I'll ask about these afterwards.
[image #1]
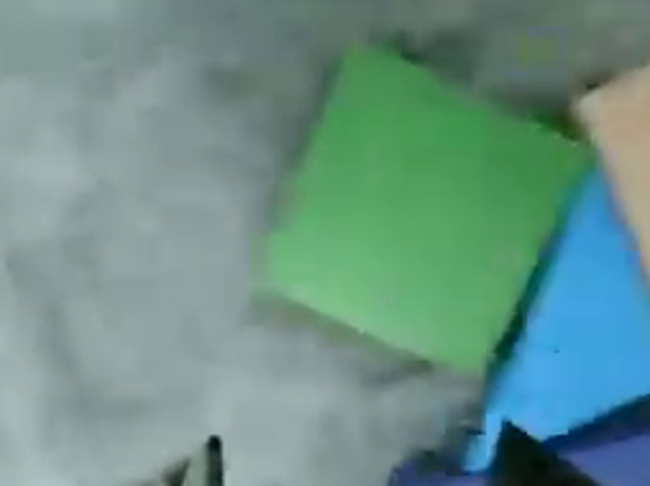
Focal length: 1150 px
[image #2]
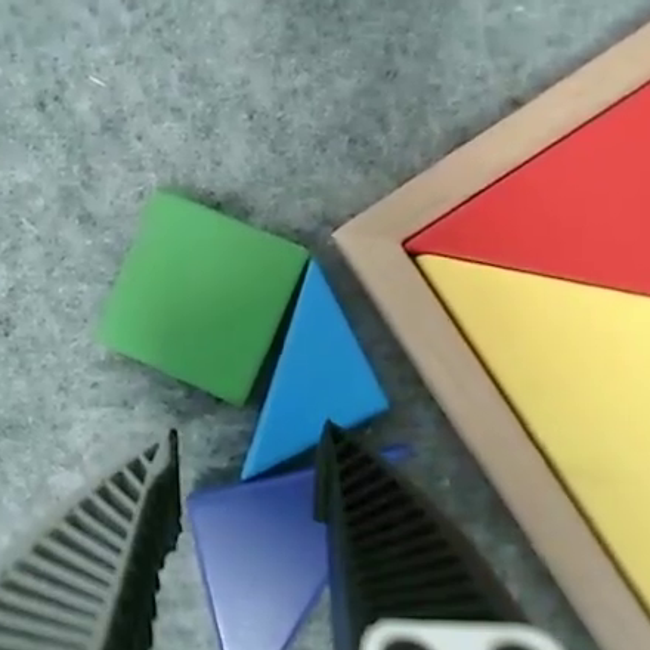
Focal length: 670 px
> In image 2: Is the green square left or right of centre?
Left.
